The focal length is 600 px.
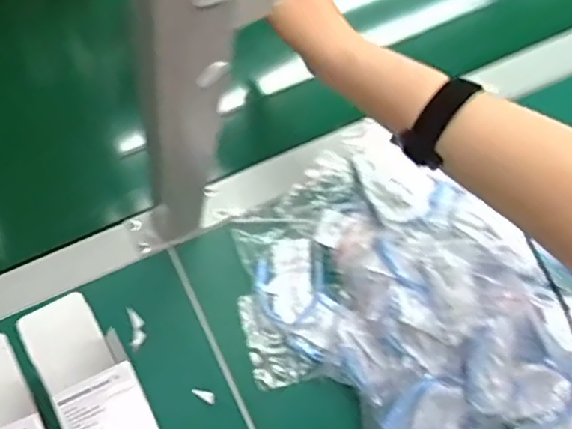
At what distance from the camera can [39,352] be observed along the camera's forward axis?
520 mm

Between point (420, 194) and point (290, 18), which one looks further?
point (420, 194)

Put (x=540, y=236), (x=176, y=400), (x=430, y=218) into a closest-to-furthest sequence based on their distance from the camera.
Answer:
(x=540, y=236) < (x=176, y=400) < (x=430, y=218)

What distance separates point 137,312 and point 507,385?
0.330 metres

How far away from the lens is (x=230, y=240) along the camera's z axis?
0.590m

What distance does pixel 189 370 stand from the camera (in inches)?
21.84

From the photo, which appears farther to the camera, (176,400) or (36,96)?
(36,96)

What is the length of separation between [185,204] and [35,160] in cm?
37.5

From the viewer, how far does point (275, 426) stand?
55.8 centimetres

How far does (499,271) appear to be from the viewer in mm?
591

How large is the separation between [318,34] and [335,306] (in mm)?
253

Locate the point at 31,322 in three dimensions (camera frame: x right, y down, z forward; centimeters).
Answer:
(-24.2, 10.3, 52.6)

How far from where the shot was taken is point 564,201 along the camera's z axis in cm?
41.8

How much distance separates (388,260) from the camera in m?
0.579

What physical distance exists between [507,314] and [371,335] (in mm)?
114

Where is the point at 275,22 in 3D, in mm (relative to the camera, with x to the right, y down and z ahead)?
(-13, -148, 476)

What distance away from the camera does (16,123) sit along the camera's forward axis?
79.4cm

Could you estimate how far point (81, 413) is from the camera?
46.3 centimetres

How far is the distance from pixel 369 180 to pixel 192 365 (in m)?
0.250

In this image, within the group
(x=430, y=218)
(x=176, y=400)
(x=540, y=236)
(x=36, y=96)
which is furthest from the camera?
(x=36, y=96)

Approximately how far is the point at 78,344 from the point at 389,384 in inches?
11.03

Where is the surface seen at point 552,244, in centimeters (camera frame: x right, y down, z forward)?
(16.1, 2.0, 43.3)

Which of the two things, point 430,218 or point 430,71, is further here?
point 430,218
